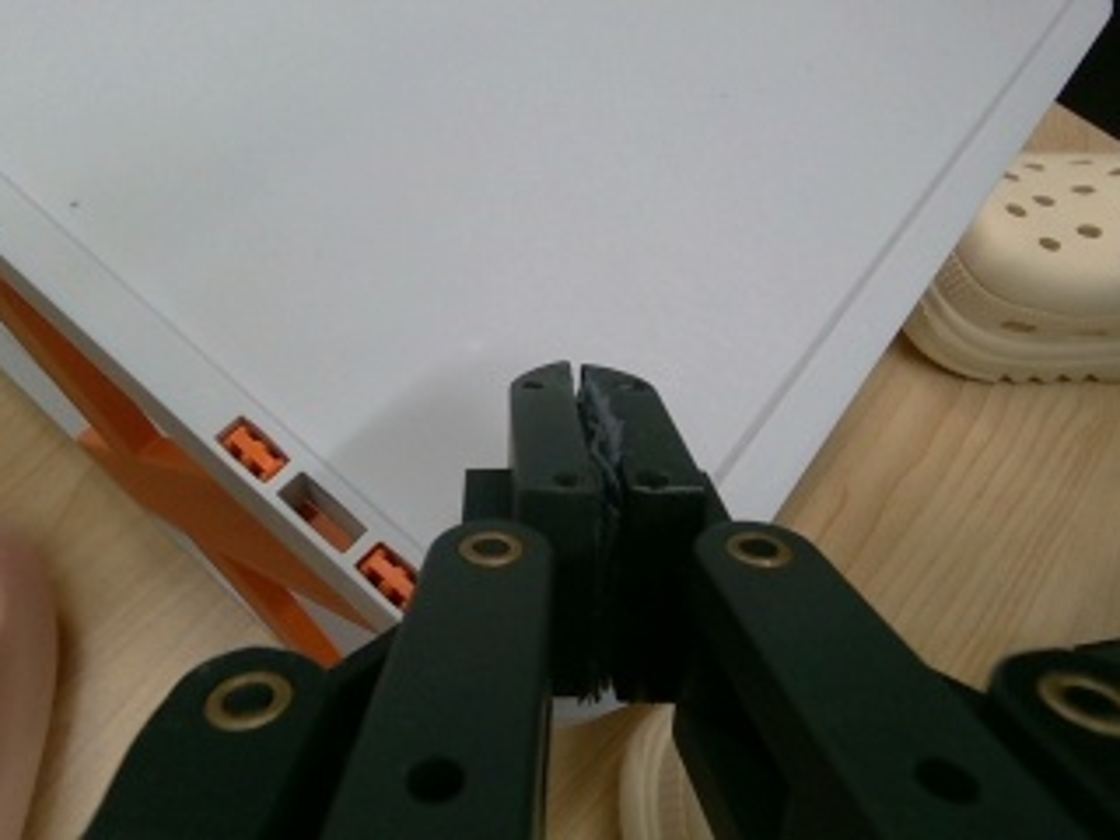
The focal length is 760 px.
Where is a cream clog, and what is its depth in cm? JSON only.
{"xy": [1086, 288], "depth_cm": 31.0}
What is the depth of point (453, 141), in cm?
13.8
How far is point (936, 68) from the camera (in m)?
0.171
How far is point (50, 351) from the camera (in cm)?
14.7
